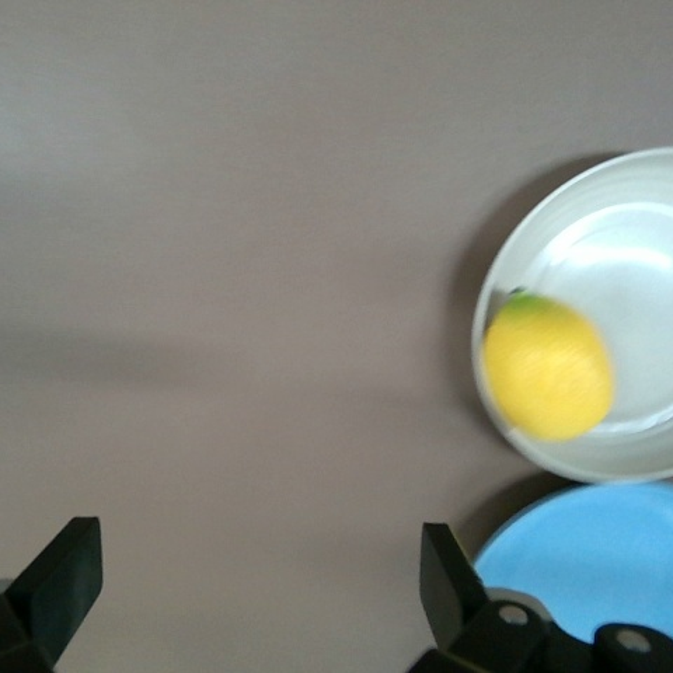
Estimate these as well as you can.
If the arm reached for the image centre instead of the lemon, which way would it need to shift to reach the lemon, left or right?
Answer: right
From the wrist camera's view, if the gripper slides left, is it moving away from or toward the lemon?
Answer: away from
